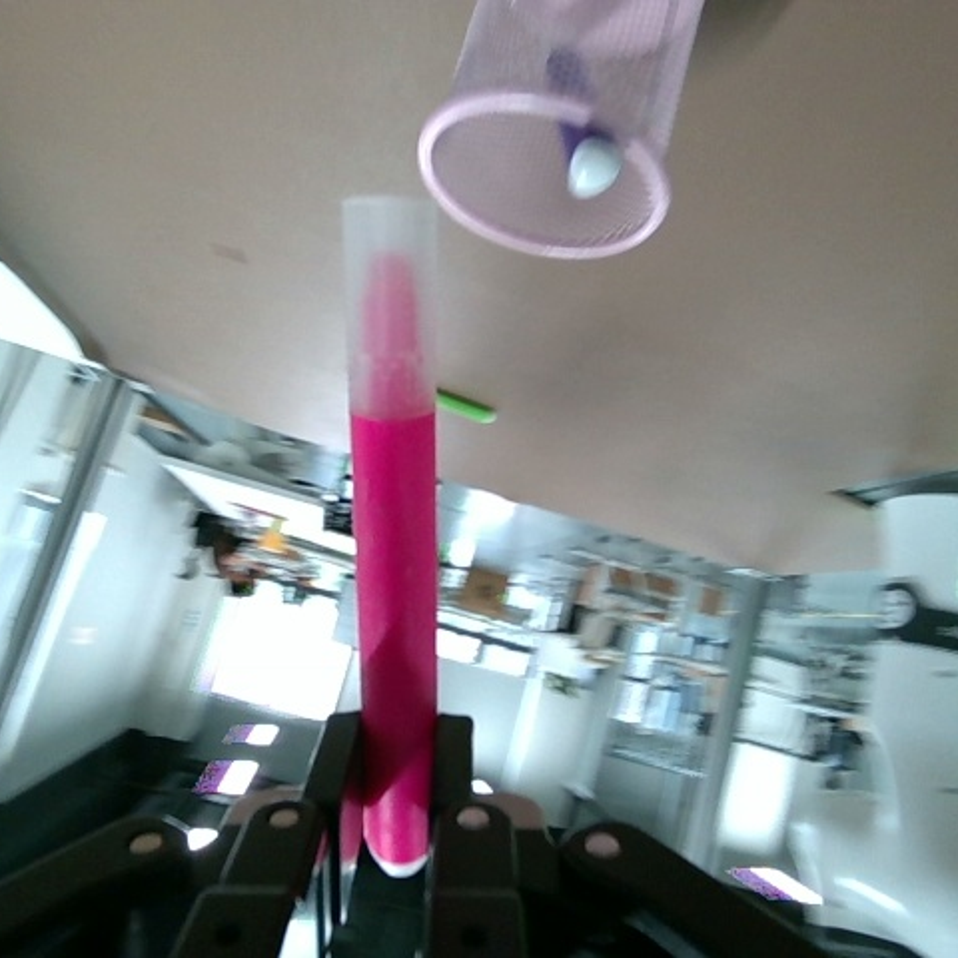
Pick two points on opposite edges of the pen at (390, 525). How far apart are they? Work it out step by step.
Physical size ≈ 12.9 cm
Edge pixels: (388, 875), (392, 200)
Size in pixels = sqrt((392 - 388)^2 + (875 - 200)^2) = 675 px
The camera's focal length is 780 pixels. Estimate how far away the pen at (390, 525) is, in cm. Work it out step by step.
Depth = focal length * physical size / size in pixels = 780 * 12.9 / 675 = 14.9 cm
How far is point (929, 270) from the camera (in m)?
0.414
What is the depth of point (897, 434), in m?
0.639
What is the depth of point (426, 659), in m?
0.145
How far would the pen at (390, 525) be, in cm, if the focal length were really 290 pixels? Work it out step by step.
Depth = focal length * physical size / size in pixels = 290 * 12.9 / 675 = 5.5 cm
